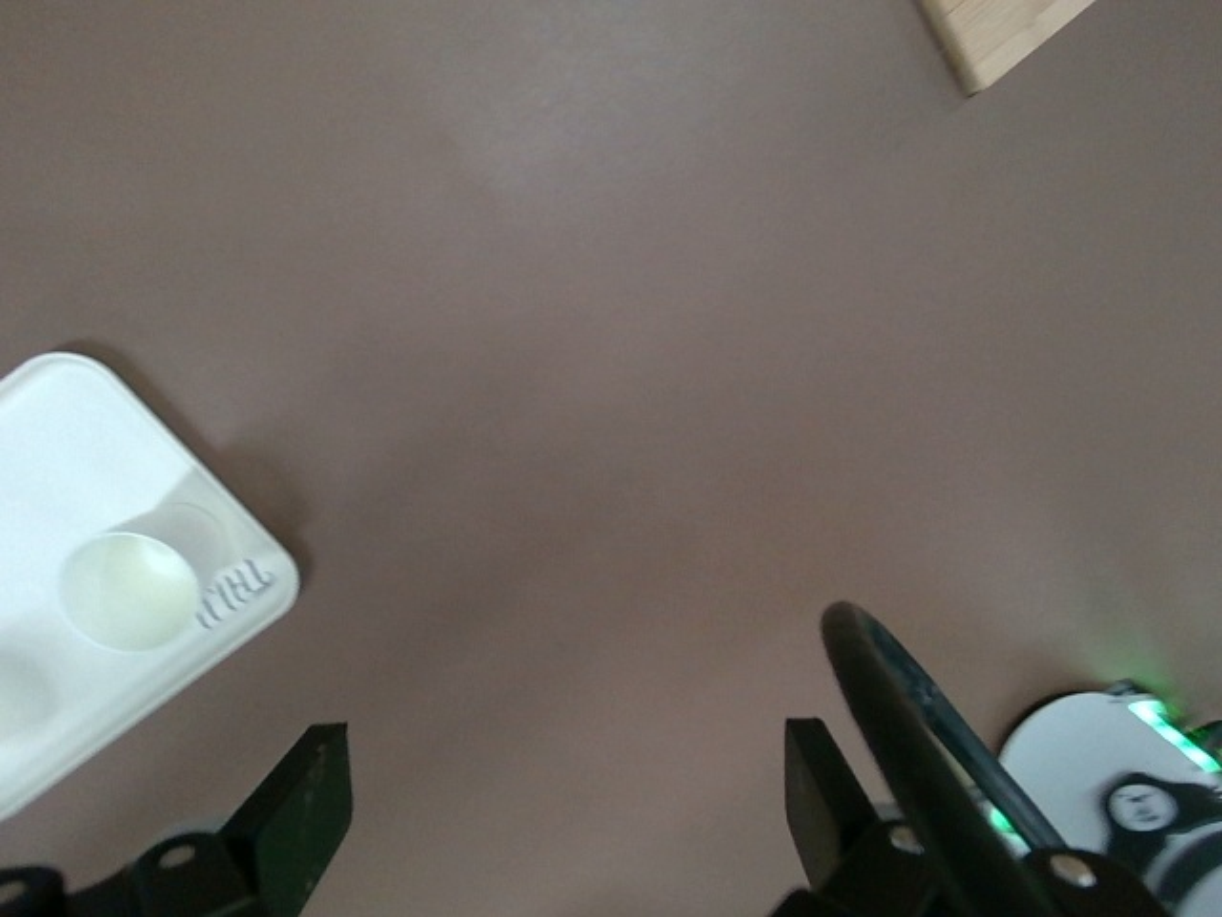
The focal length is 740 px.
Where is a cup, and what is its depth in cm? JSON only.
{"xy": [130, 589], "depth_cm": 43.6}
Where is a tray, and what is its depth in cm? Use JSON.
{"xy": [58, 459], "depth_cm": 47.2}
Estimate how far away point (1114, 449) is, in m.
0.605
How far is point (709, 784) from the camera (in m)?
0.627
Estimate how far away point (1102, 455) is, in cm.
60.5
